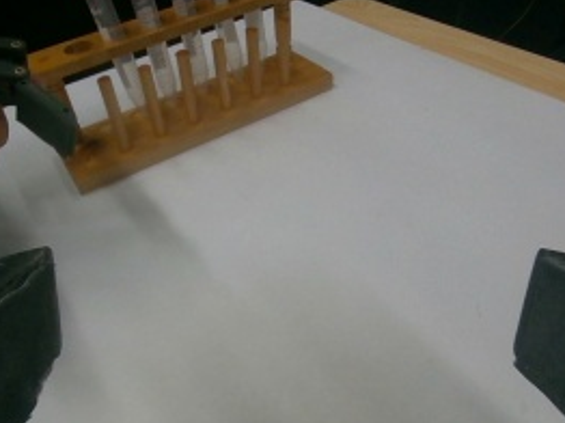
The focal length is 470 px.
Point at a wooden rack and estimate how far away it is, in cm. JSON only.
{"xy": [152, 132], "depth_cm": 37.8}
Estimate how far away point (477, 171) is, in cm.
32.6
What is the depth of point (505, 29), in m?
1.341
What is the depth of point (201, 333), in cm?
25.8
